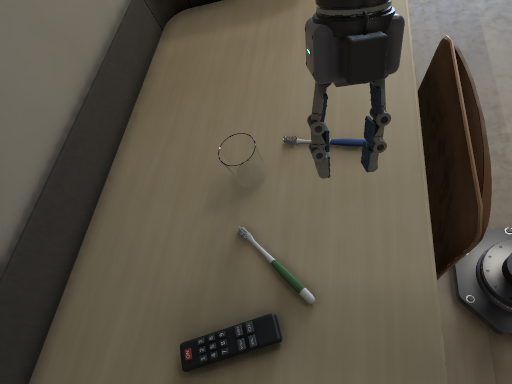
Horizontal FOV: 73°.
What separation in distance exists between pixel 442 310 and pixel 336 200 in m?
0.880

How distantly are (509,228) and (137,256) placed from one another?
1236 mm

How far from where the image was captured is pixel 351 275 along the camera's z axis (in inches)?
21.02

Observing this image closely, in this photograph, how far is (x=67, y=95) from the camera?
2.472 feet

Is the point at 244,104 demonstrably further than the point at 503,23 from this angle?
No

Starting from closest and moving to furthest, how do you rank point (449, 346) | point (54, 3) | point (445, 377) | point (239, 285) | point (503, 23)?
point (445, 377) → point (239, 285) → point (54, 3) → point (449, 346) → point (503, 23)

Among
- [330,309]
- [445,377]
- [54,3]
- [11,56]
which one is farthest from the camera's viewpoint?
[54,3]

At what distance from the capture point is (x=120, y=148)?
85.1 cm

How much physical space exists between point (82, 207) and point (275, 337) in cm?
50.6

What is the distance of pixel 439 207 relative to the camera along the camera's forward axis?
0.641 meters

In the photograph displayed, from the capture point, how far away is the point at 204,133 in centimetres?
78.3

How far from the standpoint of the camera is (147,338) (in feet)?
1.939

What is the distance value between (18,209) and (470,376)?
1326 millimetres

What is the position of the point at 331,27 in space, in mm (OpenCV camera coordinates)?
(62, -136, 285)

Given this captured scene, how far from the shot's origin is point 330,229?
0.580 metres

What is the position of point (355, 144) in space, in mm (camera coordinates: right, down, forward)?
(183, -87, 634)

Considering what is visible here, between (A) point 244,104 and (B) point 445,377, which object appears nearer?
(B) point 445,377

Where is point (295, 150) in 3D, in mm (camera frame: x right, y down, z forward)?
(78, -82, 681)

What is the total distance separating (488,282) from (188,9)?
4.182 feet

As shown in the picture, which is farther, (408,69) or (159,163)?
(159,163)

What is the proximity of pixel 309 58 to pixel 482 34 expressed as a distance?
1859mm

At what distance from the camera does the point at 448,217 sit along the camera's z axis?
0.587m

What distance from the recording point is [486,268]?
112.3 centimetres
